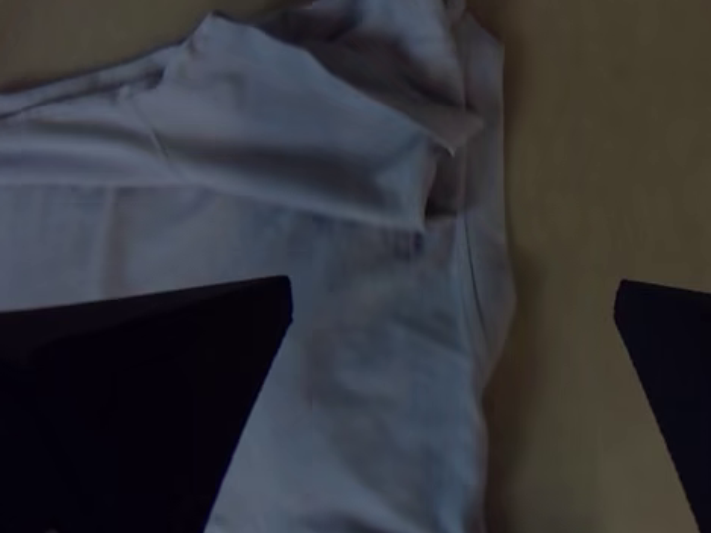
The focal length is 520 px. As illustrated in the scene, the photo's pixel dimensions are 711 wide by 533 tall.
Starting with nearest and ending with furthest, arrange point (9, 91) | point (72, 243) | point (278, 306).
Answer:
point (278, 306) < point (72, 243) < point (9, 91)

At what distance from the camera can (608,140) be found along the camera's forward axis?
0.24 meters

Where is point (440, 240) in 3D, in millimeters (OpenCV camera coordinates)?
(42, -13, 257)

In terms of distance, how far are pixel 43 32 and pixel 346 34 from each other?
289mm

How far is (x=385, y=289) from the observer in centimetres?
26.7

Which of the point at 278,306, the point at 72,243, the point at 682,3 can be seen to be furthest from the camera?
the point at 72,243

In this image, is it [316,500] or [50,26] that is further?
[50,26]

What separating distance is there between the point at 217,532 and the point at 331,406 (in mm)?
133

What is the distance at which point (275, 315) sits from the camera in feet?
0.35

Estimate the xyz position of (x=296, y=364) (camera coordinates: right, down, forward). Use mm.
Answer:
(-33, 54, 283)

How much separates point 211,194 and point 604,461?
0.26 metres

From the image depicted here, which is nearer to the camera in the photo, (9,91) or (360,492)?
(360,492)

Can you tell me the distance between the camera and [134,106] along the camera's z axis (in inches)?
11.37

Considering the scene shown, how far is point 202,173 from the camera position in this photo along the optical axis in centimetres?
28.3

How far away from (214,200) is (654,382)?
253 millimetres

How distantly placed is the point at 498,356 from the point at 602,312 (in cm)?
5.7

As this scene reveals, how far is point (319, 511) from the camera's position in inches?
11.00

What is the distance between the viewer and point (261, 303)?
10.2 centimetres

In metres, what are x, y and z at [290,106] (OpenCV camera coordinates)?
(-0.036, -0.082, 0.264)

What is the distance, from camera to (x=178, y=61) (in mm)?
275

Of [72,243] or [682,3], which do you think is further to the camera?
[72,243]

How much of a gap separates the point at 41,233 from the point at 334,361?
0.24m

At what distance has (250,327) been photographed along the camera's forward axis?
98 mm
